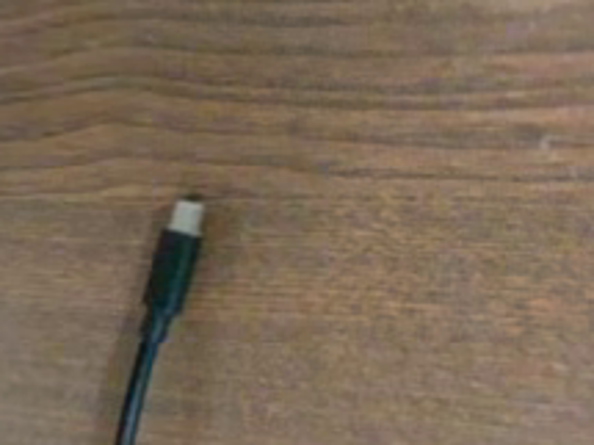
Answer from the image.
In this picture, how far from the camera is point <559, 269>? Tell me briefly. Measured from the camera, point <559, 269> is 18.5 cm away.
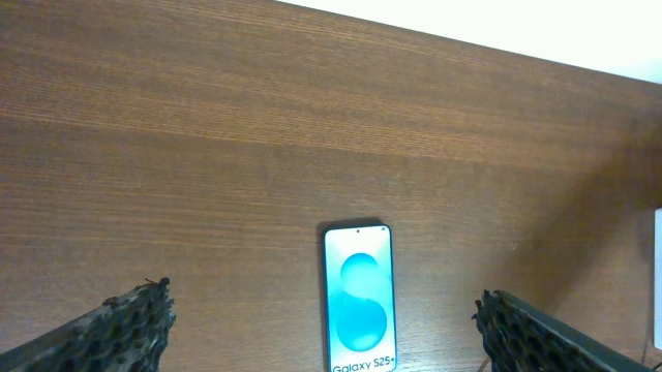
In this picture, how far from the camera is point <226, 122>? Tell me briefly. Measured from the camera, point <226, 122> is 32.6 cm away.
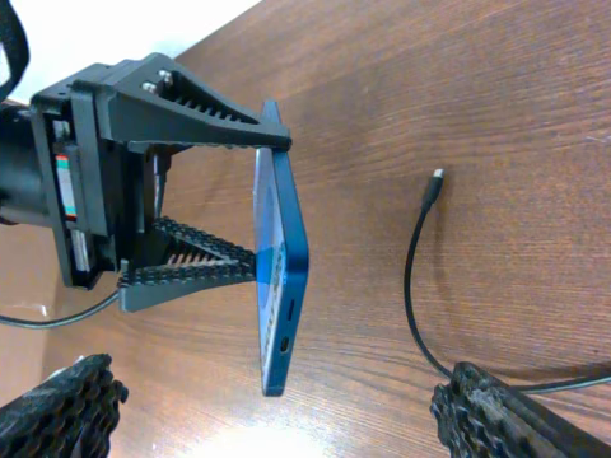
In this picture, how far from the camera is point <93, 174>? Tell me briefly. Measured from the camera, point <93, 174> is 16.7 cm away.
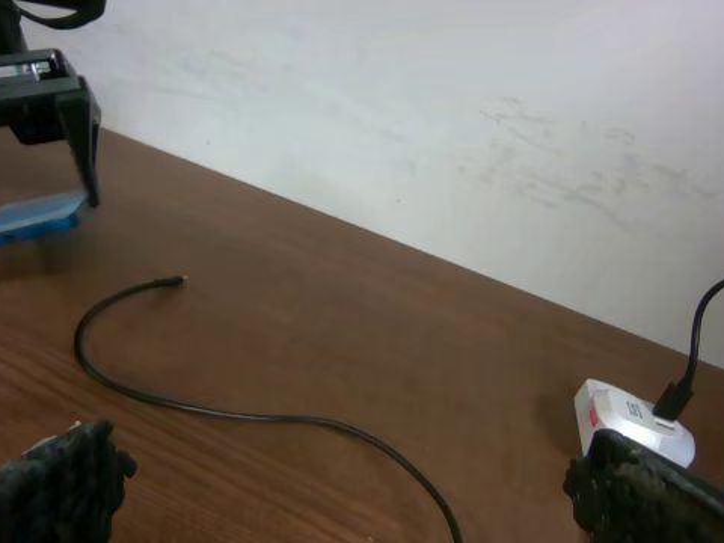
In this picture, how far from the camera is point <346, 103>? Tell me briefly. Measured from the camera, point <346, 103> is 59.1 cm away.
